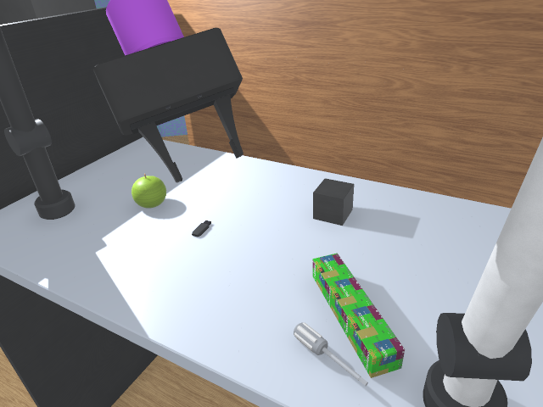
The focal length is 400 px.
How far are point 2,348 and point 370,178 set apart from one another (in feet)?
3.31

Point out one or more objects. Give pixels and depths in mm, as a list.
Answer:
- screwdriver (321, 347): 503 mm
- box (358, 316): 518 mm
- cube (333, 201): 733 mm

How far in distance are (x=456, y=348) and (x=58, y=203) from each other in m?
0.76

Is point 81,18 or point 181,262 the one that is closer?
point 181,262

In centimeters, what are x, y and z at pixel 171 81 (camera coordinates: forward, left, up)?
(40.1, 9.9, 12.1)

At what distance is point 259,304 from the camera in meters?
0.59

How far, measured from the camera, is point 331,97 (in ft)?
3.47

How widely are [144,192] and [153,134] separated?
0.41 m

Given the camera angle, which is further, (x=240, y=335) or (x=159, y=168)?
(x=159, y=168)

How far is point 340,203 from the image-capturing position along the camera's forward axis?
2.385ft

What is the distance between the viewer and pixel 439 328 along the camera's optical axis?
1.369 feet

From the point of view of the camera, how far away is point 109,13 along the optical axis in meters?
0.41

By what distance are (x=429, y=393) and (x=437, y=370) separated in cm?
3.0

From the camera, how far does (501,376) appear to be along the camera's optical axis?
0.37 m

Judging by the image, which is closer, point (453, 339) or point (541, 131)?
point (453, 339)

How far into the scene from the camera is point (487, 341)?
35.3 centimetres

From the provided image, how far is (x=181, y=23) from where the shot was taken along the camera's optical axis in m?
1.17

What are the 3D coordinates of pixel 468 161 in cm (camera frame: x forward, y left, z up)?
(96.6, -47.1, 10.0)
